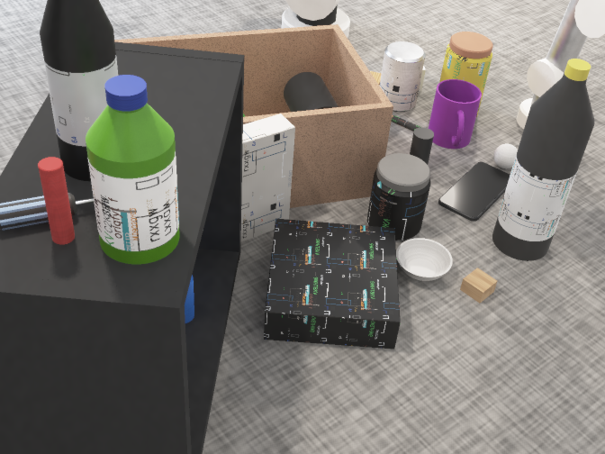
The estimated depth of the box at [332, 285] from the camera is 104.1 centimetres.
The can at [401, 74] is at a depth of 141.1 centimetres.
The block at [478, 285] appears at a camera distance of 110.3 centimetres.
